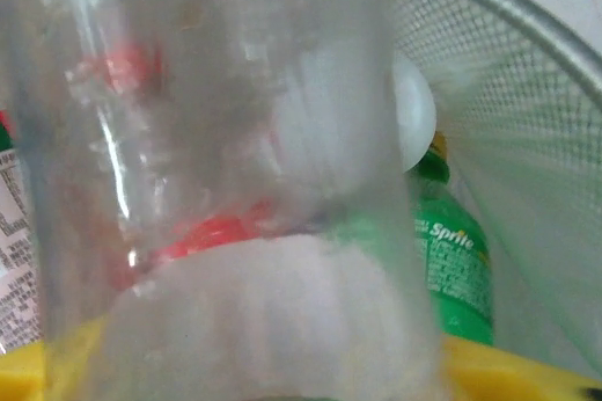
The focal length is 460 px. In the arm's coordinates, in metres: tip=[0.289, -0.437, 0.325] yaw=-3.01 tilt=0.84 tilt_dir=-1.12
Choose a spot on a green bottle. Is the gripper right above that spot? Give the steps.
Green bottle: at (452, 243)
Going straight down, the gripper lands at: (383, 339)
Offset right in the picture: about 0.045 m
Offset up in the picture: about 0.031 m
Picture right, in the arm's axes = (cos(yaw), sin(yaw)) = (cos(-3.01), sin(-3.01)) = (-0.991, -0.131)
Picture up, in the arm's axes = (-sin(yaw), cos(yaw)) = (0.131, -0.991)
Move = offset right * picture right + offset up * picture up = 0.045 * (-0.991, -0.131) + 0.031 * (0.131, -0.991) = (-0.041, -0.037) m
Target = tip + move = (0.289, -0.437) + (-0.041, -0.037) = (0.248, -0.474) m
Length of the move = sqrt((-0.041)^2 + (-0.037)^2) = 0.055 m
Lined up (within 0.02 m)? 0.055 >= 0.02, so no
